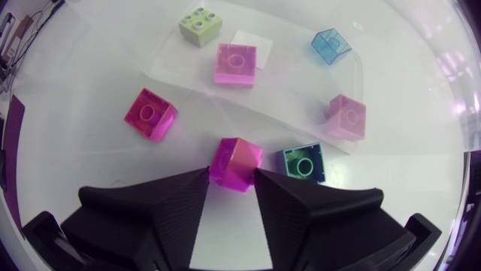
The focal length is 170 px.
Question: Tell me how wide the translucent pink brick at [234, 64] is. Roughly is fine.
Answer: 3 centimetres

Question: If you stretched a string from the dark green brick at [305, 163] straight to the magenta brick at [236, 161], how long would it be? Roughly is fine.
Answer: 5 centimetres

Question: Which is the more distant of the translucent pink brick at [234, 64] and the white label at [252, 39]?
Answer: the white label

